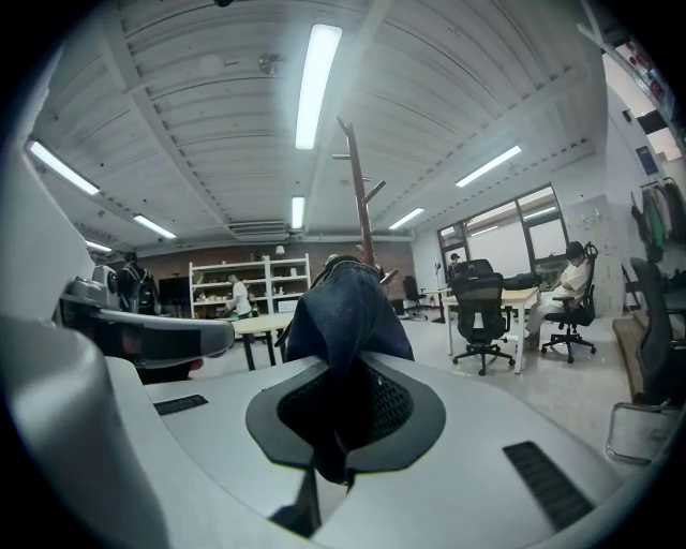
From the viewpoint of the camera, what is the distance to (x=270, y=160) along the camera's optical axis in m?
1.809

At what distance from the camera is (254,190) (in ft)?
7.793

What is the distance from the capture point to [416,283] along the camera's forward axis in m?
5.117

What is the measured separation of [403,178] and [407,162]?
1.387 ft

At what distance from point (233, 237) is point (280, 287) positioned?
195.2 centimetres

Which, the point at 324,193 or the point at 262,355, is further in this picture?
the point at 324,193

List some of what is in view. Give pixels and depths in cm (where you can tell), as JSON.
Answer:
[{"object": "cloth", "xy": [349, 311]}, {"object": "stand", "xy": [362, 213], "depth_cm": 48.4}]

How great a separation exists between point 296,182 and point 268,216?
1.359m

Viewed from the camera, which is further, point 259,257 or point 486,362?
point 259,257

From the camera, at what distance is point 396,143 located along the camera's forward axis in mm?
1747

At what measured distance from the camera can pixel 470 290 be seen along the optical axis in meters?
1.306

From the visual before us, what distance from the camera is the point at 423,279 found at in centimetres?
489.7

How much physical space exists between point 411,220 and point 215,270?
5.495m

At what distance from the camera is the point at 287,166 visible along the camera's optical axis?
2.003 m

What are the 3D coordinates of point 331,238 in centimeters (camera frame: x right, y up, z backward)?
(-47.3, 99.1, -444.1)

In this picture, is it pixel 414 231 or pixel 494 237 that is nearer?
pixel 494 237

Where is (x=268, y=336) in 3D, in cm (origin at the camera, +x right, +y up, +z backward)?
(-104.0, -80.8, -189.2)

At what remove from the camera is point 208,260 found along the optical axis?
347.7cm
